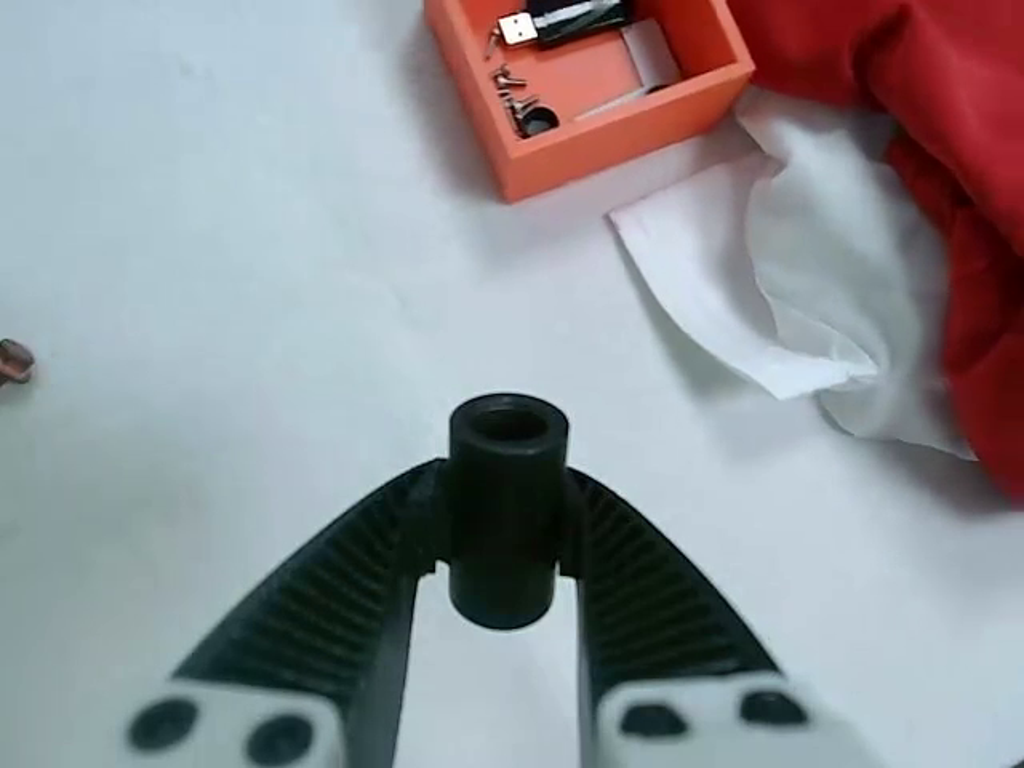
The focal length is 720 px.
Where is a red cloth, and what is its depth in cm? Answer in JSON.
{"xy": [912, 160], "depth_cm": 25.0}
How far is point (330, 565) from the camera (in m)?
0.105
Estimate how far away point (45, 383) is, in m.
0.293
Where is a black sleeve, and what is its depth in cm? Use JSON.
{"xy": [508, 560], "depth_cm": 13.2}
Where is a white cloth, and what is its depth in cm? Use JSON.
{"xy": [784, 288], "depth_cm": 28.4}
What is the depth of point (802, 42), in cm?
26.2
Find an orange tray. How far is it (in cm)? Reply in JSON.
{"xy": [640, 120], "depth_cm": 27.3}
